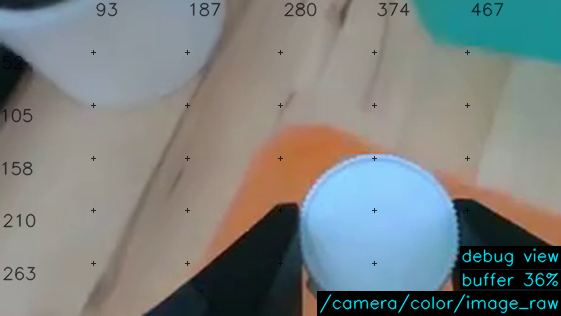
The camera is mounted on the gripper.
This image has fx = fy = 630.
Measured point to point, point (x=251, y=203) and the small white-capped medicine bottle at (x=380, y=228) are 10 cm apart.
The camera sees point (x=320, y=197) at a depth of 10 cm.
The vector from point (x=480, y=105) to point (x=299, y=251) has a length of 18 cm.
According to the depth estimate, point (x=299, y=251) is 9 cm from the camera.
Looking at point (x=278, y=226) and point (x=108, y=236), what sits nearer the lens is point (x=278, y=226).
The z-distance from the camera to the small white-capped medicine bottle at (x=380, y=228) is 10 cm.
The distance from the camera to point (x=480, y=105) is 25 cm.
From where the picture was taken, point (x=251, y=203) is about 19 cm away.
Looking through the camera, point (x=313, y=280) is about 10 cm away.
